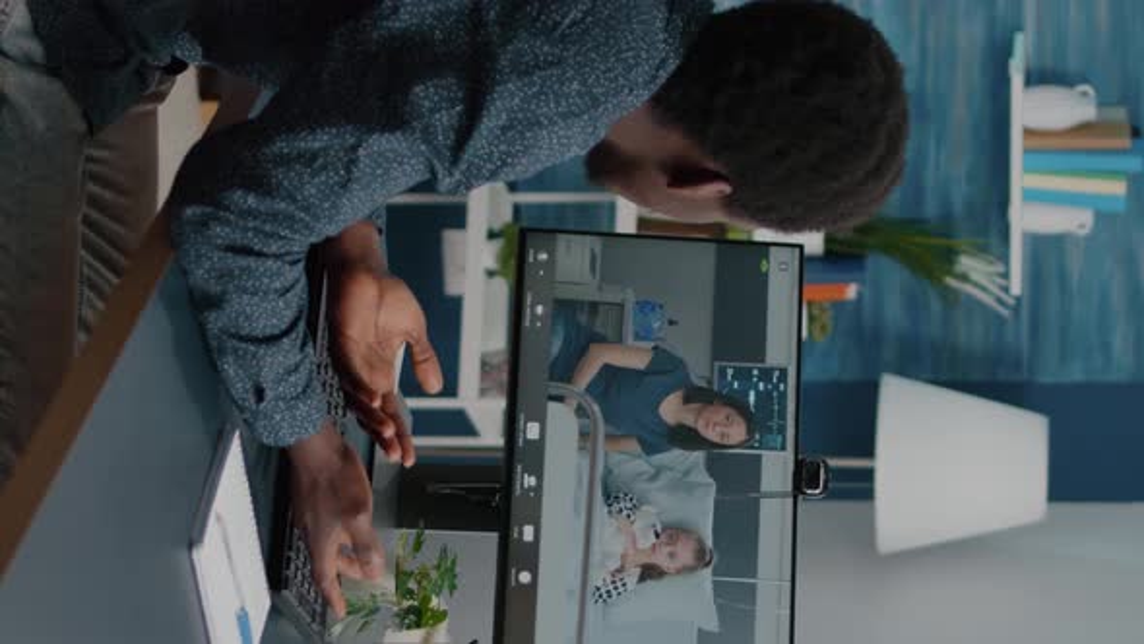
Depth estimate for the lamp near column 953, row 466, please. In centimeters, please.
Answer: about 364.2 centimeters
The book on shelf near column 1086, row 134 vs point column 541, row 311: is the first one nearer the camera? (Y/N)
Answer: N
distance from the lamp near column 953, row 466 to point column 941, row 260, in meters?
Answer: about 0.582 meters
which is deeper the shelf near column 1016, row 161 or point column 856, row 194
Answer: the shelf near column 1016, row 161
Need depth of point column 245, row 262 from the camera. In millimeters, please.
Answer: about 2149 millimeters
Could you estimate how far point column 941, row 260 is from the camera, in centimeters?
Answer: about 408.2 centimeters
